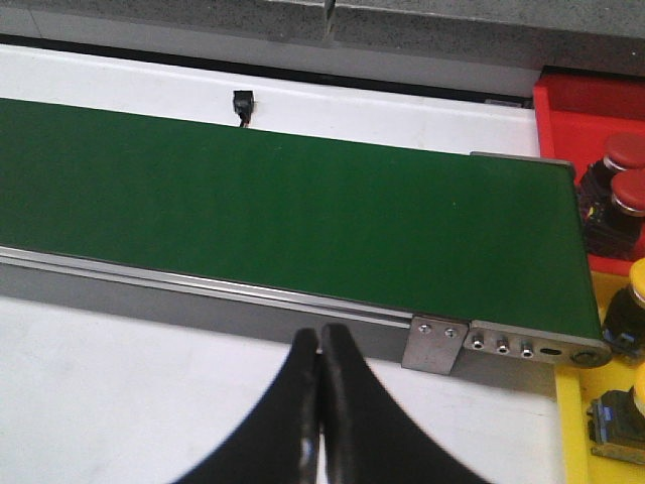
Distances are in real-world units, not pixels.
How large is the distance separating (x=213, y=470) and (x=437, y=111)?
0.51 m

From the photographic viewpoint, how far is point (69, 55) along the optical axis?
1.989 ft

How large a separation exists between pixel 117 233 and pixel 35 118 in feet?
0.52

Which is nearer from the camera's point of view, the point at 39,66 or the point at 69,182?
the point at 69,182

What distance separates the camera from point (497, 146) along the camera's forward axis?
49.6 centimetres

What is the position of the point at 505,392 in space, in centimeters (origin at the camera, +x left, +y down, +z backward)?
(-12.5, 10.9, -33.7)

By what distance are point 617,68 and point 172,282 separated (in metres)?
0.45

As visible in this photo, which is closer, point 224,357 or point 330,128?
point 224,357

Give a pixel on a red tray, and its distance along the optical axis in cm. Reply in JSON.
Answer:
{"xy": [590, 112], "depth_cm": 51.8}

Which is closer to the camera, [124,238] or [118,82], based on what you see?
[124,238]

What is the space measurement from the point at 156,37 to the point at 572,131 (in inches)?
18.35

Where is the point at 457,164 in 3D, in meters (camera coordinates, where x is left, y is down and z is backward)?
(-0.105, -0.050, -0.380)

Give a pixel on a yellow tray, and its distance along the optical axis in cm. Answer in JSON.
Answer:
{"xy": [590, 404], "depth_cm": 32.9}

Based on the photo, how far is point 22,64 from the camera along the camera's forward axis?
596 mm

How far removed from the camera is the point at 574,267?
32.0cm

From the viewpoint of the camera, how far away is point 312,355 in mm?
98

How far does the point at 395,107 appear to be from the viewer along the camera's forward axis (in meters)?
0.54

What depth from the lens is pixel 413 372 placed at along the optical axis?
346 mm

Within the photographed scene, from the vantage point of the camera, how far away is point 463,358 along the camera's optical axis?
35.0cm
